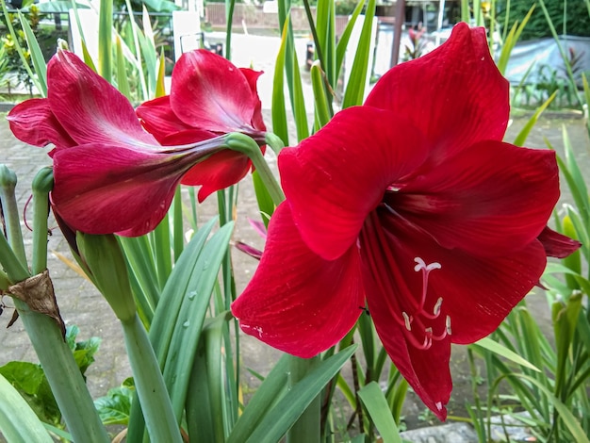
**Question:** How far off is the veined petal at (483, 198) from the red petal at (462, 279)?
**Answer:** 43 mm

